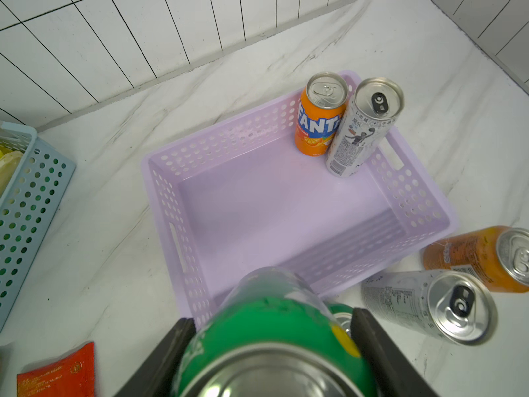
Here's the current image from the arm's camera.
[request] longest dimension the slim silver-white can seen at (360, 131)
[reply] About 5.4 in
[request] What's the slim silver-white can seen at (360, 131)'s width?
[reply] About 1.9 in
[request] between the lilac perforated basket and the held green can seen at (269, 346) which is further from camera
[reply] The lilac perforated basket
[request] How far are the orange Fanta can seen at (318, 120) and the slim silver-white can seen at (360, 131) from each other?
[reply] About 2.2 in
